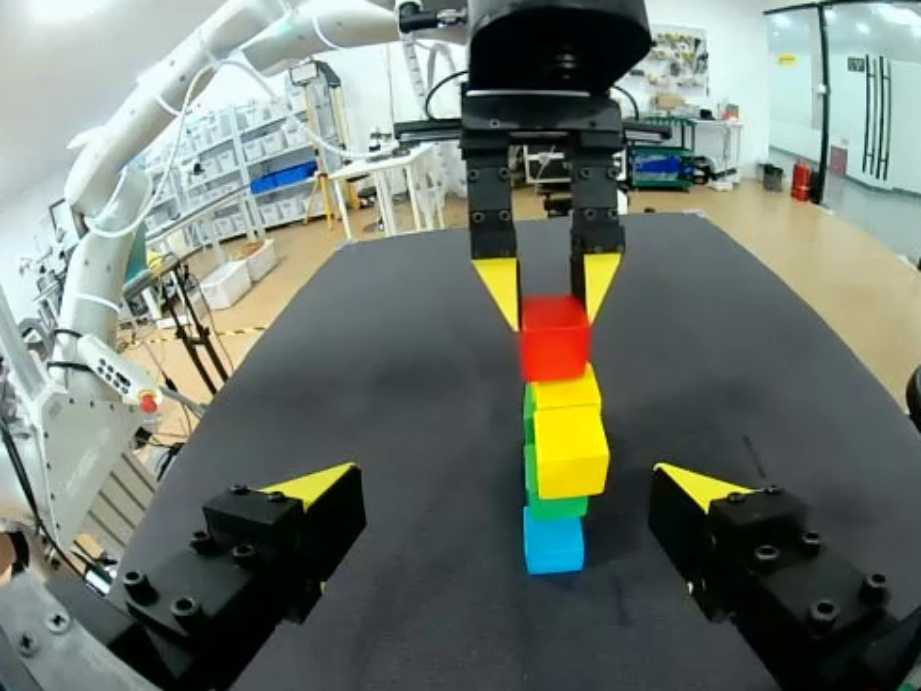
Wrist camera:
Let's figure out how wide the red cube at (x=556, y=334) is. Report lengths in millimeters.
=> Looks like 33 mm.
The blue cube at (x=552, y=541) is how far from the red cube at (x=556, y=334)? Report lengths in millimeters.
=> It's about 105 mm.
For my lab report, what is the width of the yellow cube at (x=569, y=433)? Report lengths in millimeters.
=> That'd be about 29 mm.
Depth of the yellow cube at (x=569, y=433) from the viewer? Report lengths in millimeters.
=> Roughly 166 mm from the viewpoint.
